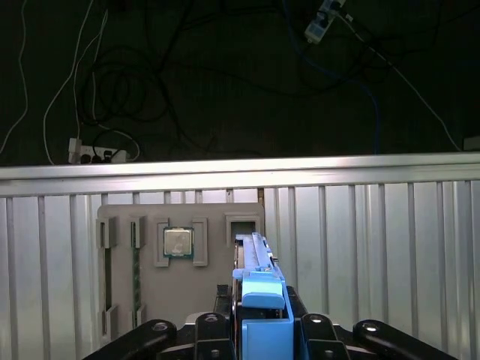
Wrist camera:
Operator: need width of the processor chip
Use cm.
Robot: 3.3
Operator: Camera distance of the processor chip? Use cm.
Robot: 35.6
